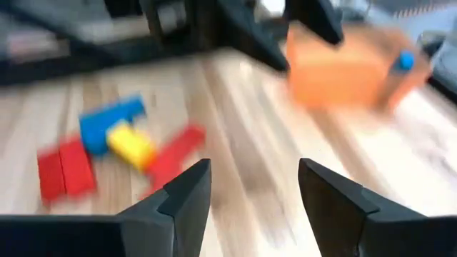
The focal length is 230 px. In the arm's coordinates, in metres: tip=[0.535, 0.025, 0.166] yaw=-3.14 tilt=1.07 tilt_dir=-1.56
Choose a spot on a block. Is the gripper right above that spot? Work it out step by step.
Block: pixel (129, 143)
Going straight down, the gripper lands at: (245, 253)
Offset right in the picture ≈ -0.140 m
Offset up in the picture ≈ 0.115 m
Picture right, in the arm's axes = (cos(yaw), sin(yaw)) = (cos(-3.14), sin(-3.14)) = (-1.000, -0.002)
Picture up, in the arm's axes = (-sin(yaw), cos(yaw)) = (0.002, -1.000)
Move = offset right × picture right + offset up × picture up = -0.140 × (-1.000, -0.002) + 0.115 × (0.002, -1.000) = (0.140, -0.115) m
Goal = tip + move = (0.535, 0.025) + (0.140, -0.115) = (0.675, -0.090) m
Distance to move = √(0.140² + (-0.115)²) = 0.181 m
Lined up (within 0.02 m)? 0.181 ≥ 0.02, so no
